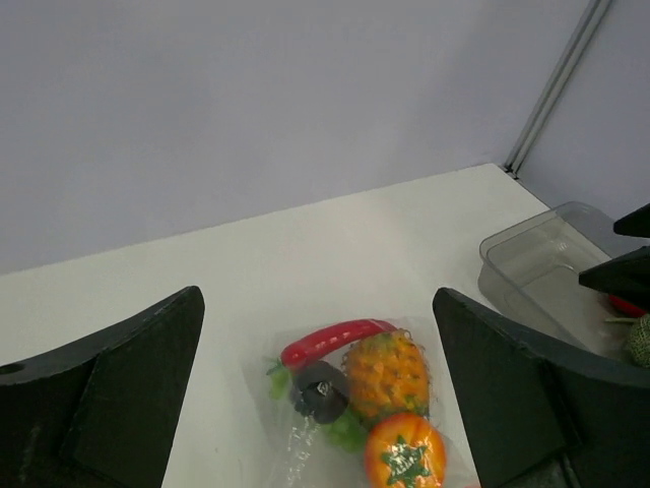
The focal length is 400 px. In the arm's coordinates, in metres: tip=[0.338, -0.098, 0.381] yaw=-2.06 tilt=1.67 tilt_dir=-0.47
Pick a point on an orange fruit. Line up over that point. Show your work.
Orange fruit: at (403, 452)
Spot straight below the gripper: below the image
Gap right in the image ≈ 0.108 m
Gap up in the image ≈ 0.039 m
Image right, in the arm's axes = (cos(yaw), sin(yaw)) = (cos(-2.06), sin(-2.06)) = (-0.470, -0.883)
Image up, in the arm's axes = (-sin(yaw), cos(yaw)) = (0.883, -0.470)
Move = gap right * image right + gap up * image up = 0.108 * (-0.470, -0.883) + 0.039 * (0.883, -0.470) = (-0.016, -0.114) m
New position = tip + move = (0.338, -0.098) + (-0.016, -0.114) = (0.322, -0.212) m
Length of the move = sqrt((-0.016)^2 + (-0.114)^2) = 0.115 m
Lined up to begin with (within 0.02 m)? 0.115 >= 0.02, so no
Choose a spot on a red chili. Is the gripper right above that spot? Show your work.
Red chili: at (336, 340)
Spot straight below the gripper: below the image
Gap right in the image ≈ 0.046 m
Gap up in the image ≈ 0.164 m
Image right, in the arm's axes = (cos(yaw), sin(yaw)) = (cos(-2.06), sin(-2.06)) = (-0.470, -0.883)
Image up, in the arm's axes = (-sin(yaw), cos(yaw)) = (0.883, -0.470)
Move = gap right * image right + gap up * image up = 0.046 * (-0.470, -0.883) + 0.164 * (0.883, -0.470) = (0.123, -0.118) m
New position = tip + move = (0.338, -0.098) + (0.123, -0.118) = (0.461, -0.216) m
Length of the move = sqrt(0.123^2 + (-0.118)^2) = 0.170 m
Lined up (within 0.02 m)? 0.170 >= 0.02, so no
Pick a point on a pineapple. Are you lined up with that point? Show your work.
Pineapple: at (389, 373)
Spot straight below the gripper: below the image
Gap right in the image ≈ 0.103 m
Gap up in the image ≈ 0.123 m
Image right, in the arm's axes = (cos(yaw), sin(yaw)) = (cos(-2.06), sin(-2.06)) = (-0.470, -0.883)
Image up, in the arm's axes = (-sin(yaw), cos(yaw)) = (0.883, -0.470)
Move = gap right * image right + gap up * image up = 0.103 * (-0.470, -0.883) + 0.123 * (0.883, -0.470) = (0.060, -0.149) m
New position = tip + move = (0.338, -0.098) + (0.060, -0.149) = (0.398, -0.247) m
Length of the move = sqrt(0.060^2 + (-0.149)^2) = 0.161 m
Lined up (within 0.02 m)? 0.161 >= 0.02, so no
